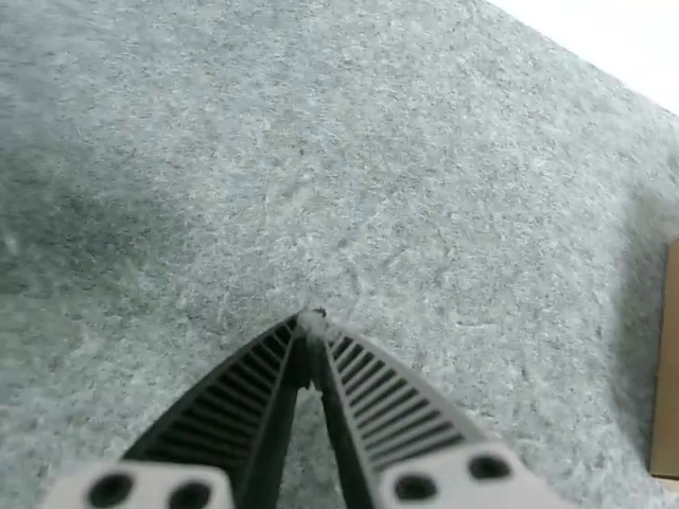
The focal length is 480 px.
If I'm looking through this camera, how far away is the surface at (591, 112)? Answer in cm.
about 33.4 cm
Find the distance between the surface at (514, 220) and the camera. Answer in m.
about 0.278 m
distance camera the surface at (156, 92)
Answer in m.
about 0.241 m
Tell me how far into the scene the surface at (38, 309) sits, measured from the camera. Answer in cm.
about 19.0 cm
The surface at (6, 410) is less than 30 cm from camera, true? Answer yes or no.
yes
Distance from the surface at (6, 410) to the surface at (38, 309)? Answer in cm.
about 3.9 cm
